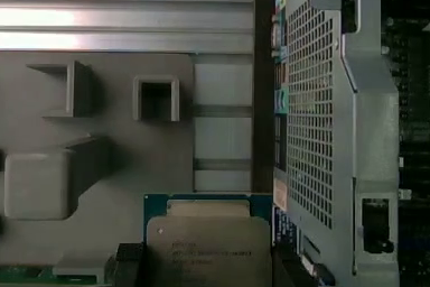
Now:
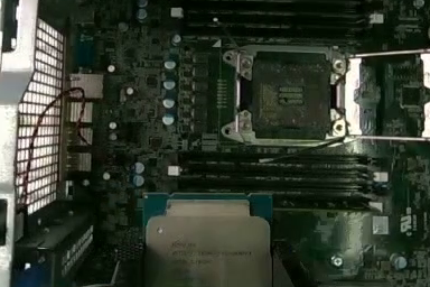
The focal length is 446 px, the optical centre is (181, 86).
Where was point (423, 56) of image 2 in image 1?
out of view
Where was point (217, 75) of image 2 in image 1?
[428, 61]
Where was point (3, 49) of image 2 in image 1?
[343, 31]
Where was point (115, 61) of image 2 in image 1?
hidden
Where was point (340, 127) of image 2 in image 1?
out of view
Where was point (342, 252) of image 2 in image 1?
out of view
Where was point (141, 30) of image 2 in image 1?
hidden
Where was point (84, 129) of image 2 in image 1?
hidden
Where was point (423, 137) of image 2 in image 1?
out of view
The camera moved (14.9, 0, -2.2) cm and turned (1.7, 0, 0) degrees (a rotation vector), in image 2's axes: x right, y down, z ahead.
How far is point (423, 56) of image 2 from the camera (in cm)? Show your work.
In image 1: out of view, so can't triangulate
Depth by eye ≈ 29.6 cm
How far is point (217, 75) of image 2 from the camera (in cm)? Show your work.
In image 1: (428, 61)
Lens distortion: small
With the camera's turn undone = (428, 61) rotated by (-1.7, 0, 0) degrees = (428, 74)
Parallax in x = 428 - 217 = 211 px
Pixels from centre = 428 - 181 = 247 px
Depth = (focal length × move right - pixels from centre × move ahead) / parallax = (446 × 14.9 - 247 × (-2.2)) / 211 = (6645.4 - (-543.4)) / 211 = 7188.8 / 211 = 34.1 cm
